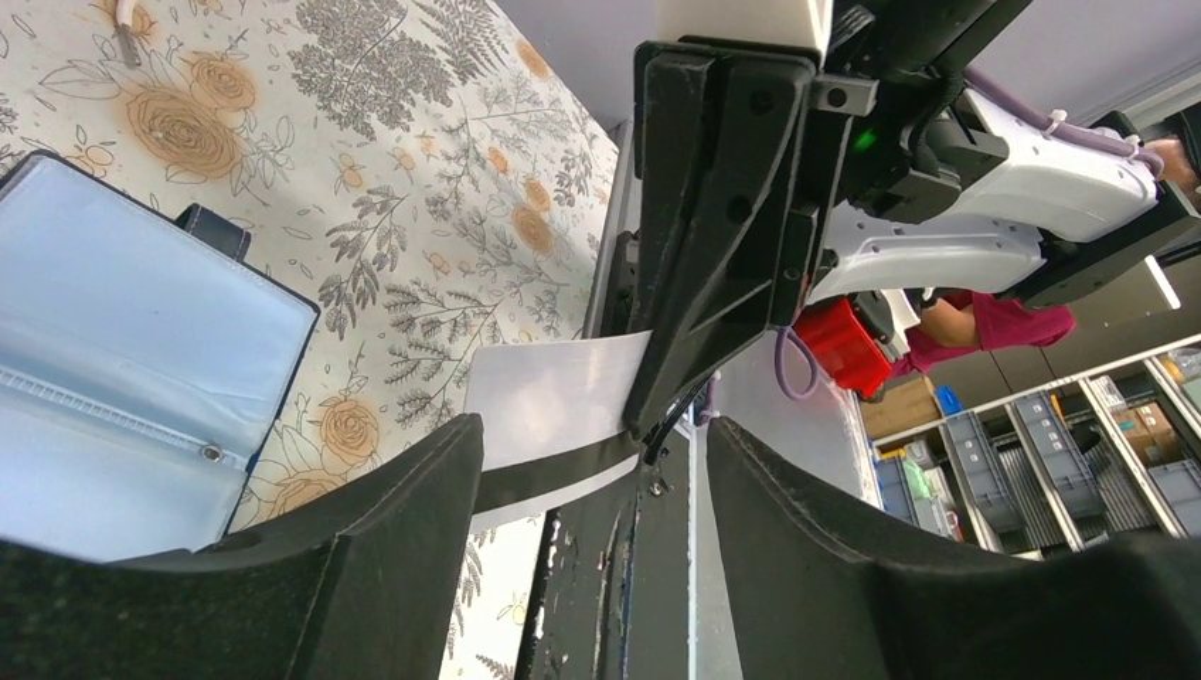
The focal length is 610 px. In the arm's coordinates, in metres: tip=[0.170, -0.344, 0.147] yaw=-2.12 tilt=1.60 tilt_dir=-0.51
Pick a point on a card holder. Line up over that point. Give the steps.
Card holder: at (129, 384)
Spot straight below the gripper: (507, 468)
Offset right in the picture ~ -0.079 m
Offset up in the picture ~ 0.031 m
Picture right, in the arm's axes = (cos(yaw), sin(yaw)) = (cos(-2.12), sin(-2.12)) = (-0.522, -0.853)
Picture up, in the arm's axes = (-sin(yaw), cos(yaw)) = (0.853, -0.522)
Move = offset right * picture right + offset up * picture up = -0.079 * (-0.522, -0.853) + 0.031 * (0.853, -0.522) = (0.068, 0.051) m
Target = tip + move = (0.170, -0.344) + (0.068, 0.051) = (0.238, -0.293) m
Length of the move = sqrt(0.068**2 + 0.051**2) = 0.085 m
Lined up before the move (within 0.02 m)? 0.085 >= 0.02, so no
